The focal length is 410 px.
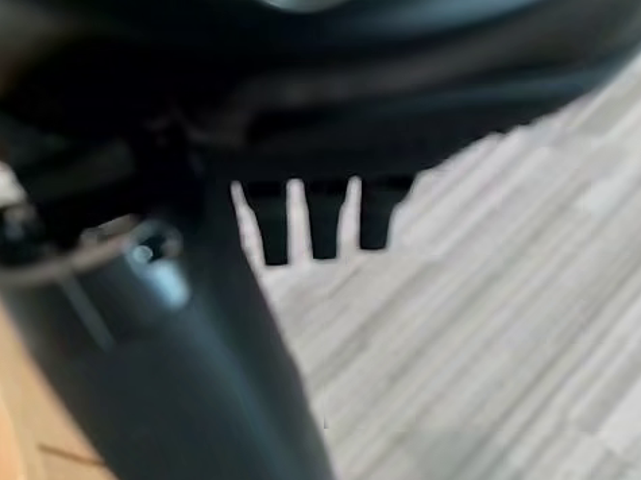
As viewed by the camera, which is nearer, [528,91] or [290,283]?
[528,91]

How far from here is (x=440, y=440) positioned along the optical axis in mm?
554

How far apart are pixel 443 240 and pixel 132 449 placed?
0.717 m

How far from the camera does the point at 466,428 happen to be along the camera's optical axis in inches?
21.85

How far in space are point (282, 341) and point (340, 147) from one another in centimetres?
4.0

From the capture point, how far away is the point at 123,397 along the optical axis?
6.0 centimetres

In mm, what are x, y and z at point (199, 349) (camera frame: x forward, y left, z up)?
(61, 18, -16)

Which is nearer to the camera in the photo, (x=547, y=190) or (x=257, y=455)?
(x=257, y=455)

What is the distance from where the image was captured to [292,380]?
7.9 centimetres

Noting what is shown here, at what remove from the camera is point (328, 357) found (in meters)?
0.669

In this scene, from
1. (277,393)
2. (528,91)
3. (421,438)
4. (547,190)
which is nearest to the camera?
(528,91)

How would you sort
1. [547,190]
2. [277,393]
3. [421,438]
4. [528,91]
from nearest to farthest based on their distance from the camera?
[528,91]
[277,393]
[421,438]
[547,190]

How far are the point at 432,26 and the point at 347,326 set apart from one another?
0.668m

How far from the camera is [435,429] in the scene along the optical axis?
0.563 meters

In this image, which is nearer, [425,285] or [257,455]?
[257,455]

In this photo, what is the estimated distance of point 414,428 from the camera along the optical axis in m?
0.571

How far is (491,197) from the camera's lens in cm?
75.5

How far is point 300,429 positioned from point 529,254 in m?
0.694

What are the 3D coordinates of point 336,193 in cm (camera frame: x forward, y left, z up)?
(10.5, -0.4, 1.2)

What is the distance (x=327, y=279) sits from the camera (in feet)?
2.481

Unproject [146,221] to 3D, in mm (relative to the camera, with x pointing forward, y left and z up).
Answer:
(57, 24, 3)

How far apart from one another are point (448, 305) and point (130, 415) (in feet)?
2.144
